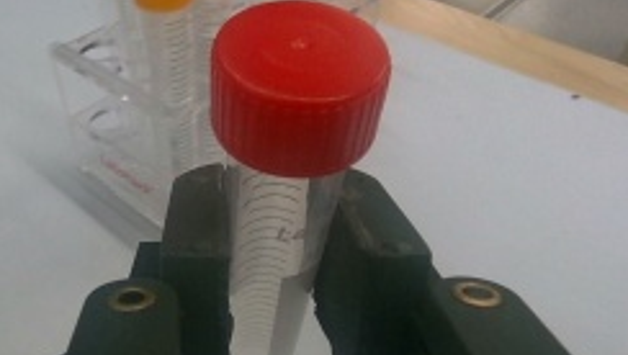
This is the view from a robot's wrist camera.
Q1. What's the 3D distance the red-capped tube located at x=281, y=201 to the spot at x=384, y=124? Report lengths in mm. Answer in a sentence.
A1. Between the red-capped tube located at x=281, y=201 and the spot at x=384, y=124, the distance is 278 millimeters.

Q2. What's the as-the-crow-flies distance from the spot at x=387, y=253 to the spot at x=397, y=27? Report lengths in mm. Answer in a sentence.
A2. The actual distance between the spot at x=387, y=253 and the spot at x=397, y=27 is close to 423 millimeters.

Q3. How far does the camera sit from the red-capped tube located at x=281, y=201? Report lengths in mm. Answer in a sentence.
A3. Measured from the camera, the red-capped tube located at x=281, y=201 is 71 millimeters away.

